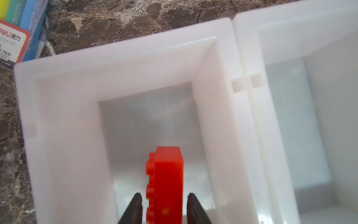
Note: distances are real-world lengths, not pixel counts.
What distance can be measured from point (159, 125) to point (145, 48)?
3.36 inches

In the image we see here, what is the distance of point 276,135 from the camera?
0.267 feet

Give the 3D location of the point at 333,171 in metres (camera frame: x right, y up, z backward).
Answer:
(0.154, -0.057, -0.164)

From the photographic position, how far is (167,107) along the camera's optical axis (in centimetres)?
15.3

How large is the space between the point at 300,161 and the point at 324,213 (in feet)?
0.153

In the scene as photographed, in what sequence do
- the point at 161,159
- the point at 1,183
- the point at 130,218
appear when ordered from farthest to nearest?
1. the point at 1,183
2. the point at 161,159
3. the point at 130,218

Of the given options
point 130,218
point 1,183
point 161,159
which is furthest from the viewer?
point 1,183

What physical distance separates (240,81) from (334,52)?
13.2cm

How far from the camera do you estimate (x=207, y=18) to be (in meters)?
0.168

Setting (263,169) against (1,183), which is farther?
(1,183)

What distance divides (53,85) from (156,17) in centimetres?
12.8

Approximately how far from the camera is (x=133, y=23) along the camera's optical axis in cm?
16.0

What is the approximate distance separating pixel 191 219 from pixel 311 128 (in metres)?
0.160

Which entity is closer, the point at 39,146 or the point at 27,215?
the point at 39,146

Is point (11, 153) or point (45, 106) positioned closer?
point (45, 106)

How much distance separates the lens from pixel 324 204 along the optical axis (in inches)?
6.31

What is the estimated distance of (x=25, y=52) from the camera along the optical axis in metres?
0.130

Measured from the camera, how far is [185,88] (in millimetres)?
155

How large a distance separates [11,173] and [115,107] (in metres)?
0.128

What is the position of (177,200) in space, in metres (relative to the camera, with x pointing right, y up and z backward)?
(-0.002, -0.049, -0.085)

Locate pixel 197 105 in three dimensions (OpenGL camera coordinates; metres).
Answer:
(0.019, 0.006, -0.154)

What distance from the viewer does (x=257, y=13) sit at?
8.5 cm

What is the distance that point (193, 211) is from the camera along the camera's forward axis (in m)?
0.076
